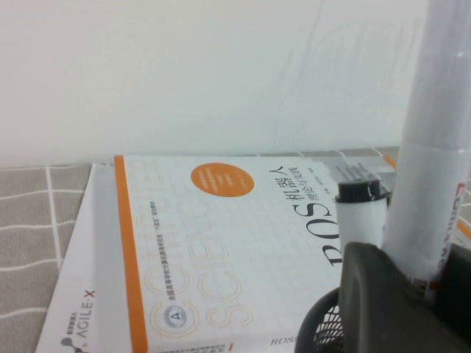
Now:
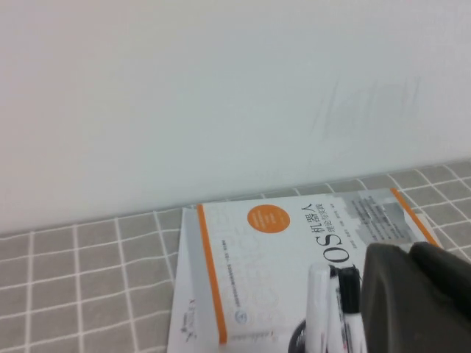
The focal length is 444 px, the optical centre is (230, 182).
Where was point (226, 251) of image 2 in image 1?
[155, 217]
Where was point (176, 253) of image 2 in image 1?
[72, 222]
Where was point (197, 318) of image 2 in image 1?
[95, 321]
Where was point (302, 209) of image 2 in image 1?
[270, 171]
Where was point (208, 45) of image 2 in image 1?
out of view
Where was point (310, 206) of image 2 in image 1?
[282, 169]
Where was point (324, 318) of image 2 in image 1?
hidden
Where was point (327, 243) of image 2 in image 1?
[310, 214]
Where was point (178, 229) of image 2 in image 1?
[81, 191]
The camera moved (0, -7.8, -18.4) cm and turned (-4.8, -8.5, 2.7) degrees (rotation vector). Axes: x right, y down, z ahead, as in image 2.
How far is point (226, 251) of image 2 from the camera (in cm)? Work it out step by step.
Same point in image 1: (155, 217)
Lens distortion: small
With the camera's turn undone = (155, 217) rotated by (4.8, 8.5, -2.7) degrees = (223, 181)
Shift in y = 181 - 251 = -70 px
Pixels from centre = 181 - 182 = -1 px
Depth = (focal length * move down - pixels from centre * move ahead) / shift = (444 * (-7.8) - (-1) * (-18.4)) / (-70) = (-3463.2 - 18.4) / (-70) = -3481.6 / (-70) = 49.7 cm
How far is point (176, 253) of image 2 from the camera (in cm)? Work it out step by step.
Same point in image 1: (72, 222)
Lens distortion: small
With the camera's turn undone = (72, 222) rotated by (4.8, 8.5, -2.7) degrees = (145, 189)
Shift in y = 189 - 253 = -64 px
Pixels from centre = 189 - 182 = 7 px
Depth = (focal length * move down - pixels from centre * move ahead) / shift = (444 * (-7.8) - 7 * (-18.4)) / (-64) = (-3463.2 - (-128.8)) / (-64) = -3334.4 / (-64) = 52.1 cm
